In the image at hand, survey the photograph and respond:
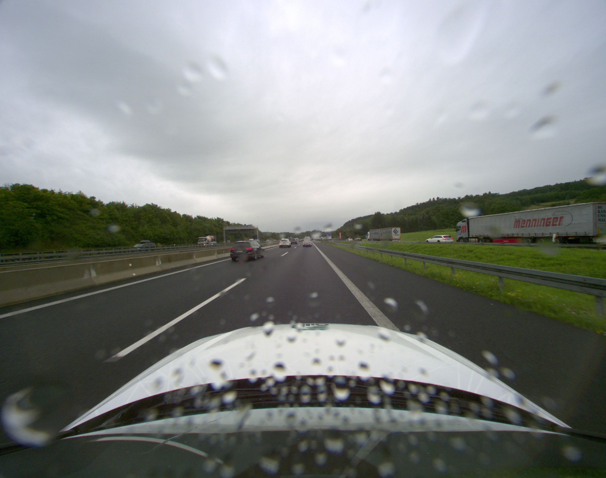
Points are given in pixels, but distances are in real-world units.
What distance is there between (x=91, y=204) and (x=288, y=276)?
68.6 metres

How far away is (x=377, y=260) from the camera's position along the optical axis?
604 inches

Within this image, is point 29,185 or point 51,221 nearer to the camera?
point 51,221

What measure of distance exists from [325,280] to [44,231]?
187 feet

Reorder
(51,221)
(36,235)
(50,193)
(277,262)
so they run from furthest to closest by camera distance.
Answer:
(50,193) → (51,221) → (36,235) → (277,262)

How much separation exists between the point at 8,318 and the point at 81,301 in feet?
3.92

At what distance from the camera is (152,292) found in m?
6.78

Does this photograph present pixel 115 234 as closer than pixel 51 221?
No

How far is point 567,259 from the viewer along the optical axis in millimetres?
8360

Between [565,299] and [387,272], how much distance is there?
5540mm

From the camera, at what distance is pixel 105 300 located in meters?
5.97

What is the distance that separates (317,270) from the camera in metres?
10.7

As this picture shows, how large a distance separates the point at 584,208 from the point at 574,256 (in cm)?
1968

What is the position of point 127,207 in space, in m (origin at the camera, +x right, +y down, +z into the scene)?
(-52.93, -8.71, 66.58)

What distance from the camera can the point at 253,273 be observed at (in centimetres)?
1038

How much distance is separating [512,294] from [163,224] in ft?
280

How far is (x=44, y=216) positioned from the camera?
135 feet

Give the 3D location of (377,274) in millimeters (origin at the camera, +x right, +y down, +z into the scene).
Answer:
(2978, 1520, 9573)

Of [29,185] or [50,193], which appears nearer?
[29,185]

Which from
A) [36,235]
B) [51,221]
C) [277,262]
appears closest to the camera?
[277,262]

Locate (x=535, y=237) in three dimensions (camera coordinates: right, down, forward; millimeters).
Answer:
(25132, 6, 24926)

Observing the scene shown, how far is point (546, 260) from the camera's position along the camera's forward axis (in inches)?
353

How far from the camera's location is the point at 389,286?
716cm
